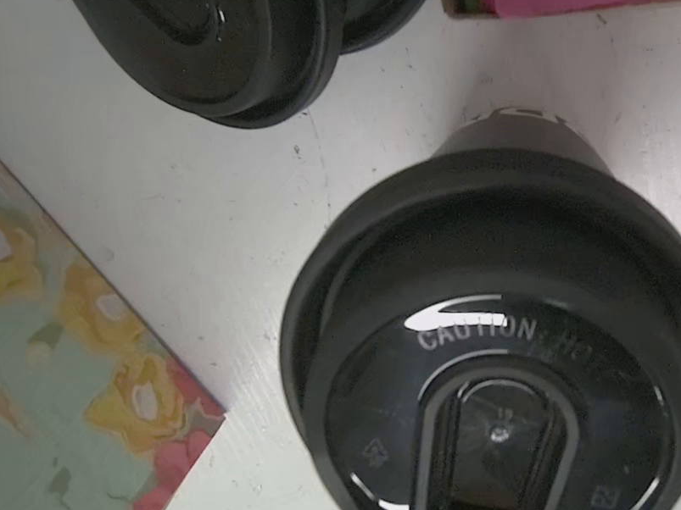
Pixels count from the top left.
Q1. Give me the depth of the surface at (525,235).
Options: 9 cm | 13 cm
A1. 9 cm

Q2. How far into the scene is the surface at (267,116), counting from the camera?
Options: 20 cm | 13 cm
A2. 20 cm

Q3. is the surface at (359,32) nearer to camera compared to the surface at (98,103)
Options: No | Yes
A3. Yes

Q4. Okay, how far behind the surface at (332,49) does the surface at (149,150) sit?
Options: 3 cm | 6 cm
A4. 6 cm

Q5. Can you tell how far the surface at (354,83) is from the camera?
Options: 20 cm | 35 cm
A5. 20 cm

